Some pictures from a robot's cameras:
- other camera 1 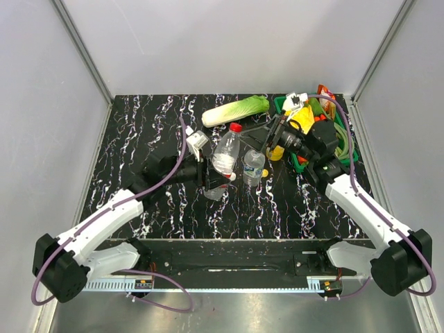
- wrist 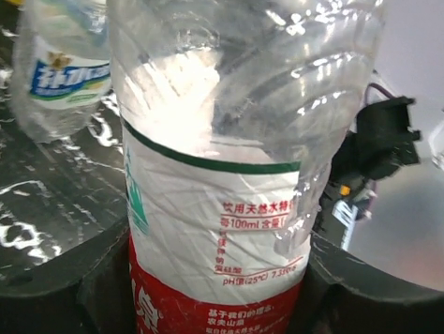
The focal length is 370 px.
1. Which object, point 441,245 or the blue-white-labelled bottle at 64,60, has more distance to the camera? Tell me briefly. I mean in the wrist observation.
Point 441,245 is further.
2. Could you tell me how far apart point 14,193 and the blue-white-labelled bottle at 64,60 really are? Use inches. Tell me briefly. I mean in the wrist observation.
5.9 inches
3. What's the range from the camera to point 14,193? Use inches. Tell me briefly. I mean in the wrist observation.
Its depth is about 12.5 inches.
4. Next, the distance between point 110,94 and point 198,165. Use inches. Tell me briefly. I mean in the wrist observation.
They're about 14.3 inches apart.
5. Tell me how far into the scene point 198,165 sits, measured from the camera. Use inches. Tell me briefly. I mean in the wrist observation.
It's 2.6 inches away.
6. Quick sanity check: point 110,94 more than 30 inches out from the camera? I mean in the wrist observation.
No
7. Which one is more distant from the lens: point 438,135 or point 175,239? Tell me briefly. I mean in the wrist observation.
point 438,135
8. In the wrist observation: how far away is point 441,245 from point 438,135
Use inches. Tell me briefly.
Straight line: 14.3 inches.
